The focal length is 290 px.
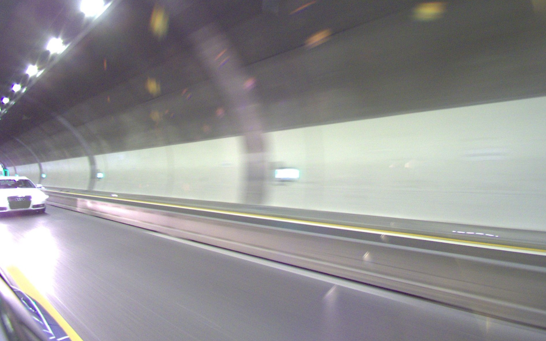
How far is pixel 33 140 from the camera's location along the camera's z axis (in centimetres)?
3259

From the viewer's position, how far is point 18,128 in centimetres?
3092

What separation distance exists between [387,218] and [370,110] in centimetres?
320

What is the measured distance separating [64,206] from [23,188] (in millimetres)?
2435

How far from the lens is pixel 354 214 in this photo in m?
9.15

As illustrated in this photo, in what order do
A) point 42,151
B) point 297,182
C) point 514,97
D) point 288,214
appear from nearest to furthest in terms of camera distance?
point 514,97 → point 288,214 → point 297,182 → point 42,151

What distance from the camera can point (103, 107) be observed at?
1822cm

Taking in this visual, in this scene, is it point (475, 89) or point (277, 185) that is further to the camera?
point (277, 185)

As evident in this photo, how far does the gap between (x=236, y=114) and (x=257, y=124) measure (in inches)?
45.7

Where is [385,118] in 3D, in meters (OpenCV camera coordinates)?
(3.40, -1.53, 8.76)

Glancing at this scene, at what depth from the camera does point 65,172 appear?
3073 cm

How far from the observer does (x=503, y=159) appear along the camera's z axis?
714cm

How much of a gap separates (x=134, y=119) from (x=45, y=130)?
1706 cm

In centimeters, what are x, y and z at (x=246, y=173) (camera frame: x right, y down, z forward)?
(-118, 15, 1285)

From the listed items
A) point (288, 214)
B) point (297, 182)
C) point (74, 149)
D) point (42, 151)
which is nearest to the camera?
point (288, 214)

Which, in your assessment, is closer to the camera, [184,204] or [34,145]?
[184,204]

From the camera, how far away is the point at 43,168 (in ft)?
123

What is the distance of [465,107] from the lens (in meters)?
7.45

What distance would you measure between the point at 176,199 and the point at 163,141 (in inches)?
146

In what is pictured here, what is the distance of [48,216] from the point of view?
10429 millimetres

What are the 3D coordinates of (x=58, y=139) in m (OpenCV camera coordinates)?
(-20.73, -2.94, 27.49)

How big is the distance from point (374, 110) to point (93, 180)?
25.1 m

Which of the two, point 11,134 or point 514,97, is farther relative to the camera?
point 11,134
